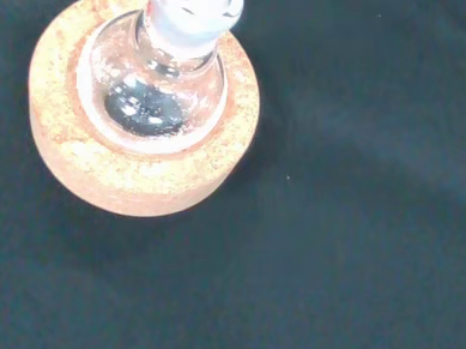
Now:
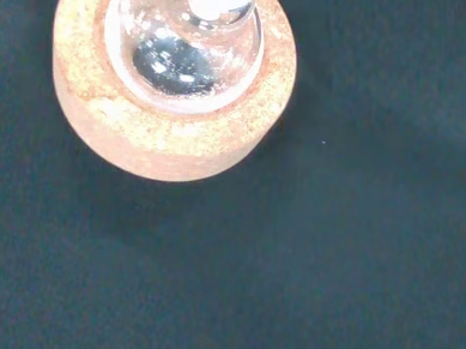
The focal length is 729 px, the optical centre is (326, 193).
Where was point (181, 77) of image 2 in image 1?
[150, 119]
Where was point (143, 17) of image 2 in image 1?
[112, 65]
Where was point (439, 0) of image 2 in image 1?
[399, 42]
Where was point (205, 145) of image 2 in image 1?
[172, 183]
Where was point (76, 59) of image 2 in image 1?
[49, 105]
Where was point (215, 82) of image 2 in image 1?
[182, 123]
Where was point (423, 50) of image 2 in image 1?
[384, 89]
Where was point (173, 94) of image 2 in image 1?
[142, 135]
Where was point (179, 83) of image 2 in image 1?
[148, 125]
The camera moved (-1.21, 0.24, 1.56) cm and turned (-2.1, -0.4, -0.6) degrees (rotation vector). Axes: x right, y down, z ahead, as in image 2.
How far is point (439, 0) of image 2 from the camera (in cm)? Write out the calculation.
In image 1: (399, 42)
Lens distortion: small
Corrected for the turn = (399, 42) rotated by (2.1, 0.4, 0.6) degrees = (407, 15)
Shift in x = 407 - 439 = -32 px
Pixels from centre = 407 - 326 = 81 px
Depth = (focal length · move right - pixels from centre · move ahead) / shift = (729 · (-1.21) - 81 · 1.56) / (-32) = (-882.09 - 126.36) / (-32) = -1008.45 / (-32) = 31.5 cm
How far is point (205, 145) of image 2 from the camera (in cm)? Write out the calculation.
In image 1: (172, 183)
Lens distortion: small
Corrected for the turn = (172, 183) rotated by (2.1, 0.4, 0.6) degrees = (177, 155)
Shift in x = 177 - 205 = -28 px
Pixels from centre = 177 - 326 = -149 px
Depth = (focal length · move right - pixels from centre · move ahead) / shift = (729 · (-1.21) - (-149) · 1.56) / (-28) = (-882.09 - (-232.44)) / (-28) = -649.65 / (-28) = 23.2 cm
